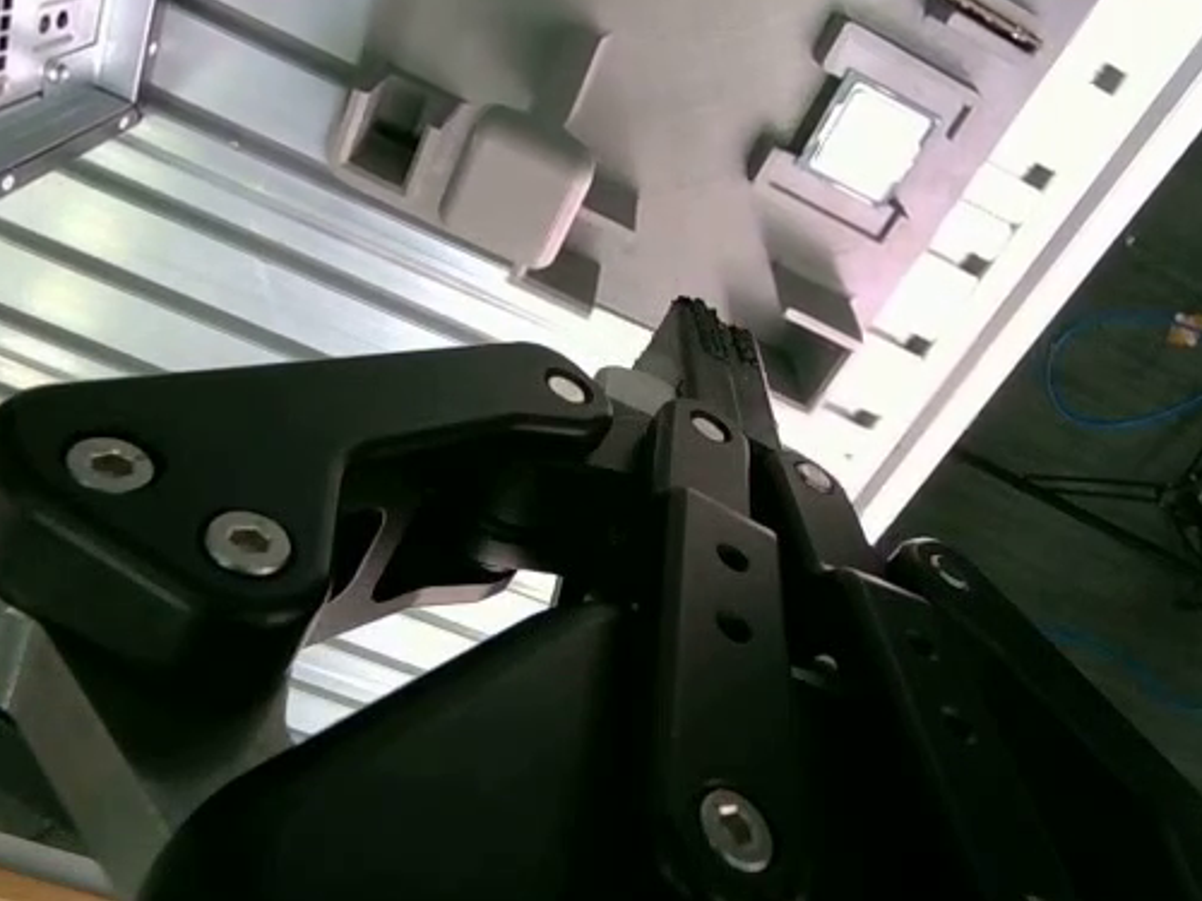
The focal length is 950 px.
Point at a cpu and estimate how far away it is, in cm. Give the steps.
Location: (866, 135)
Edges: (840, 188), (893, 94)
Size in the image = sqrt((893 - 840)**2 + (188 - 94)**2) = 108 px
Physical size ~ 3.6 cm
Distance = focal length * physical size / size in the image = 950 * 3.6 / 108 = 31.7 cm
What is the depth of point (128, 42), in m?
0.33
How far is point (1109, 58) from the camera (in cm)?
33.3
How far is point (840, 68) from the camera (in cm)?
32.2
